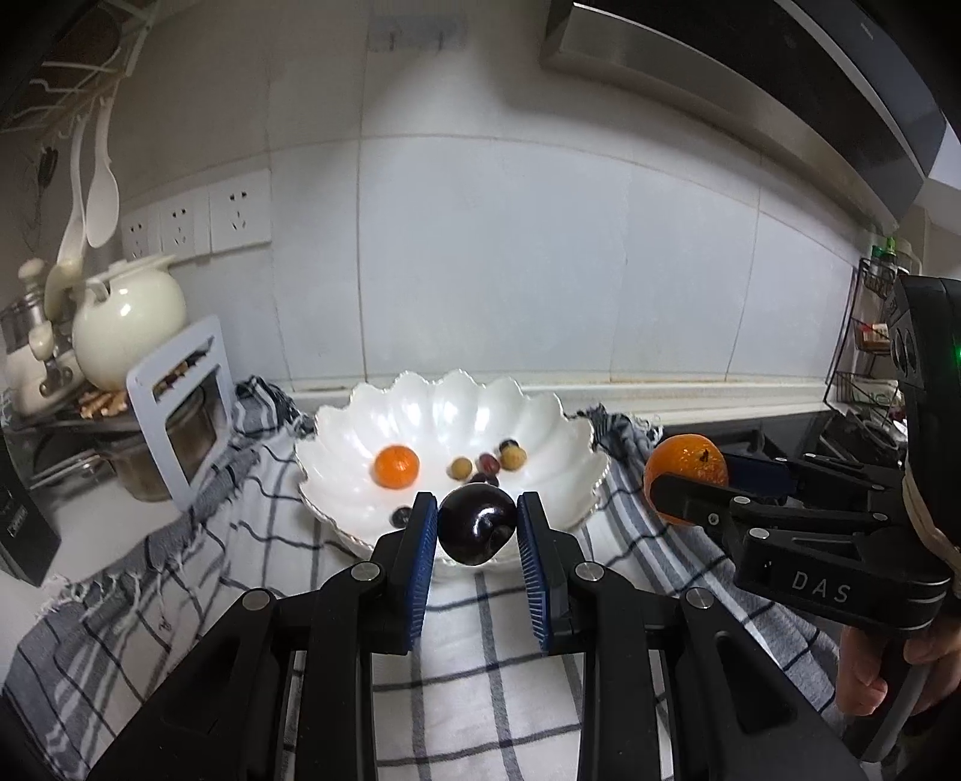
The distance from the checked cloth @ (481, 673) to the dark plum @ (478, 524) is 16.8cm.
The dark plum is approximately 2.8cm in width.
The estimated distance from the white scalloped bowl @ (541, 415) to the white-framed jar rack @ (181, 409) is 40.4cm.
